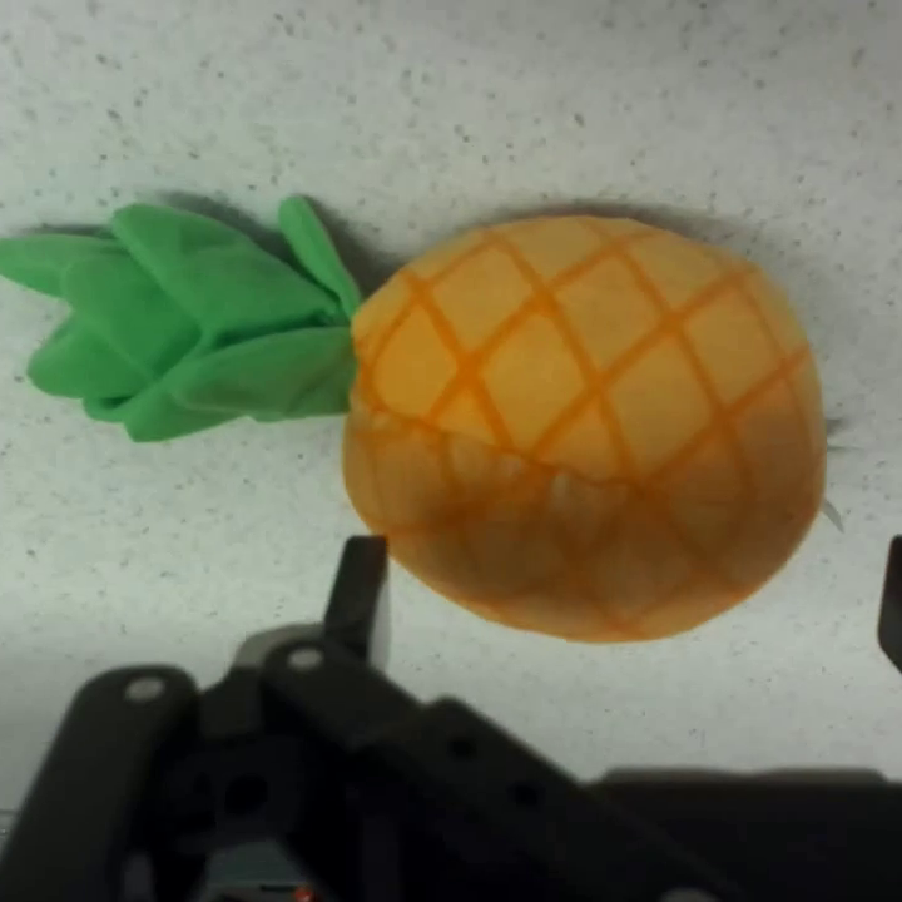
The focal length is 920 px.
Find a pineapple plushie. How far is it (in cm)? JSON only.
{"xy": [565, 377], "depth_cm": 16.7}
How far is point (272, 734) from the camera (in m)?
0.112
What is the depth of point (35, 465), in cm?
24.6
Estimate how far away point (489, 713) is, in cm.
32.8
